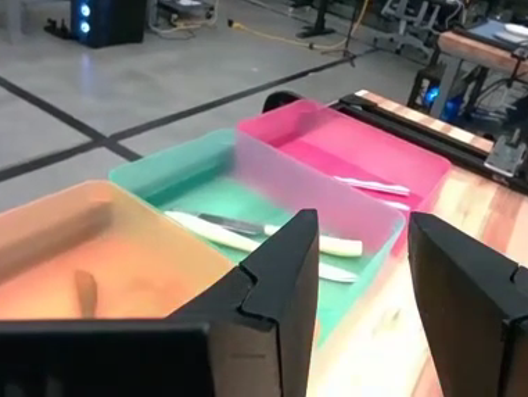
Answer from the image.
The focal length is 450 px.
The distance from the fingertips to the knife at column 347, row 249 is 38.6 centimetres.
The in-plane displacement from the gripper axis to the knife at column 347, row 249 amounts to 1.6 centimetres right and 20.9 centimetres down.
